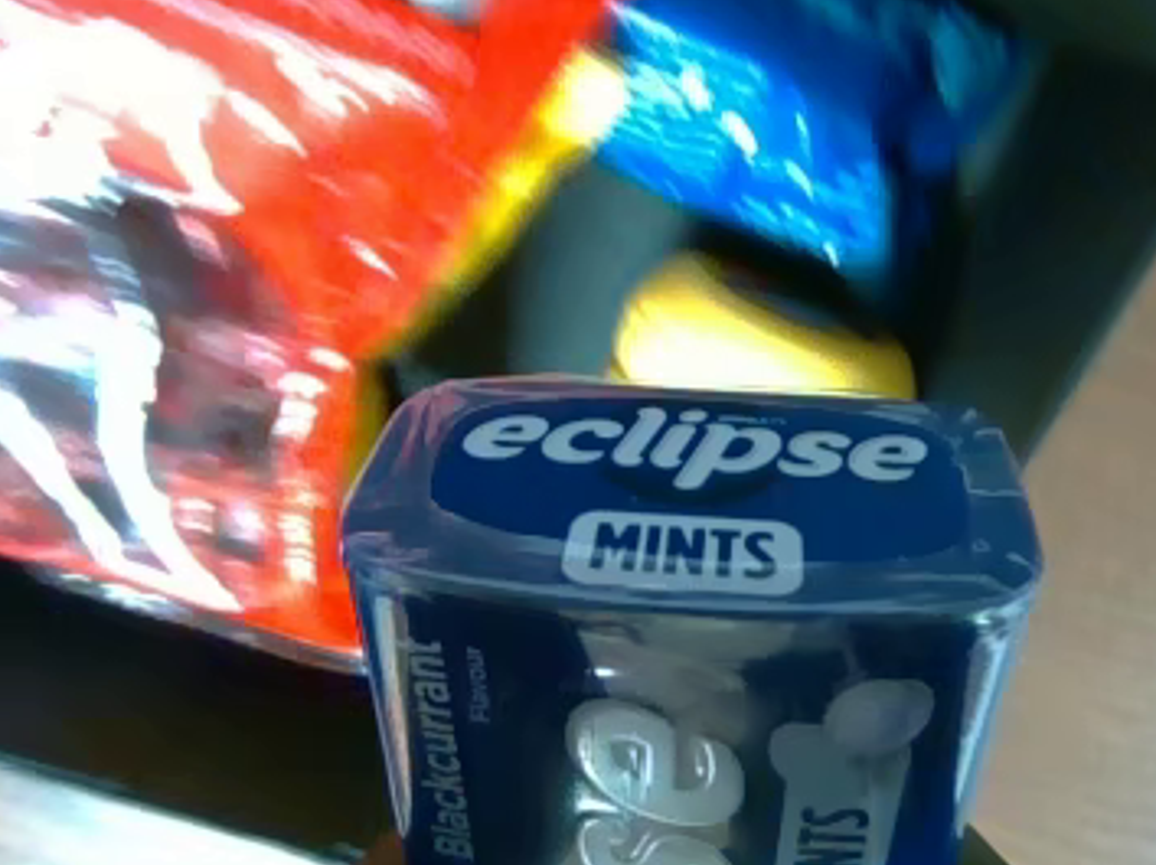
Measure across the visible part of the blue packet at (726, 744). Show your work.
Actual span ≈ 3.8 cm
Edges: (386, 744), (984, 744)
Apparent span = 984 - 386 = 598 px
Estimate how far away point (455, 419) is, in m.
0.073
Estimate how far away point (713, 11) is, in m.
0.162
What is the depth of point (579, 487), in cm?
6.7
